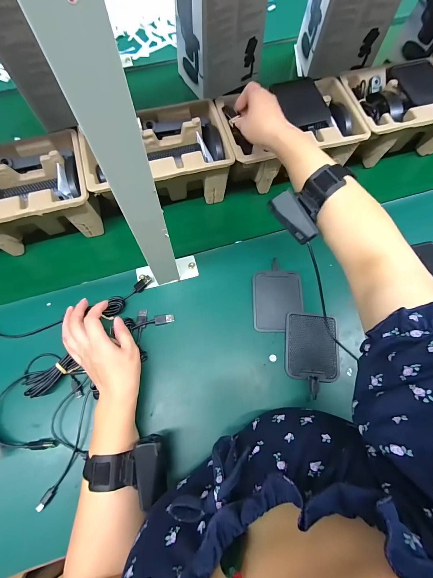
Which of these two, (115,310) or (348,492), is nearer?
(348,492)

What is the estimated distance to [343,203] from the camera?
322 millimetres

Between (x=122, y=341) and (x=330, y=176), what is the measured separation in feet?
1.088

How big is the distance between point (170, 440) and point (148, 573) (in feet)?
0.538

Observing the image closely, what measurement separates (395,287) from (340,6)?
1.915 ft

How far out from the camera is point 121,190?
0.244m

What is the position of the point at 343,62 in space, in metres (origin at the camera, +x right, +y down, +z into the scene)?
(0.283, -0.503, 0.610)

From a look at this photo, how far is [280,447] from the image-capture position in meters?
0.245

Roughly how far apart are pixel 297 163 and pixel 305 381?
0.299 metres

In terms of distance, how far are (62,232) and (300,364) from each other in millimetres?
461

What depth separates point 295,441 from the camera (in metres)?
0.243

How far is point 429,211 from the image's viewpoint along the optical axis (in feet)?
1.707

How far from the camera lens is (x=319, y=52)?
58.7cm

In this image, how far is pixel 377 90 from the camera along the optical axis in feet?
1.650

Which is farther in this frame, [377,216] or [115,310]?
[115,310]

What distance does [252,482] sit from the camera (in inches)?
9.09

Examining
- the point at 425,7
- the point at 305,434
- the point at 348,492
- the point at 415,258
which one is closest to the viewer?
the point at 348,492

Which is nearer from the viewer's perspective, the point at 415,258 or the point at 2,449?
the point at 415,258

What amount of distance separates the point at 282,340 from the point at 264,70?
0.686 meters

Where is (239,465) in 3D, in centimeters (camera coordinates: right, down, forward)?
(1.9, 15.2, 23.9)

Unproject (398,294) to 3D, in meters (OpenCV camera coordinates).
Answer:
(0.183, 0.005, 0.277)

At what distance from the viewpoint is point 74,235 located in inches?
19.95

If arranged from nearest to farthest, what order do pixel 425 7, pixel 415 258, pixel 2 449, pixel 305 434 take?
pixel 305 434, pixel 415 258, pixel 2 449, pixel 425 7
